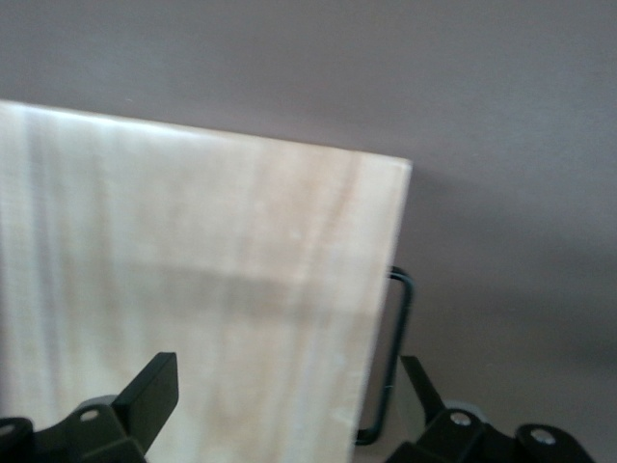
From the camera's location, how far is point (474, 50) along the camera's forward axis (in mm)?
395

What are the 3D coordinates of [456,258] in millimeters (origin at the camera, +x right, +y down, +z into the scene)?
(175, 27, 449)

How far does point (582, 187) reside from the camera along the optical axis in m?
0.421

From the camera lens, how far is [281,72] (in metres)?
0.409

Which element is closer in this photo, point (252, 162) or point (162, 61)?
point (252, 162)

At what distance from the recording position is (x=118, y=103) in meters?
0.424

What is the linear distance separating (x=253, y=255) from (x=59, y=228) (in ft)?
0.420

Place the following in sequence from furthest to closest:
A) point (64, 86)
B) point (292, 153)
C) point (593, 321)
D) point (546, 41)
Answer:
point (593, 321), point (64, 86), point (546, 41), point (292, 153)

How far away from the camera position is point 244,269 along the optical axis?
0.240 meters

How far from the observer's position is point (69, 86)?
42.2 cm

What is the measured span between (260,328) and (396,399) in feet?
0.390

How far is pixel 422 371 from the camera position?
0.439ft

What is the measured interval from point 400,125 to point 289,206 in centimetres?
24.3

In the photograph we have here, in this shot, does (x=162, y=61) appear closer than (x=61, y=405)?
No

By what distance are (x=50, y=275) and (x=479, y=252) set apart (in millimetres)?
425

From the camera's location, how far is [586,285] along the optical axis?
17.61 inches

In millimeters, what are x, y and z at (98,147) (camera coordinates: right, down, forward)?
(-130, -54, 227)

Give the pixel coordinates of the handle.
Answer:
(394, 362)
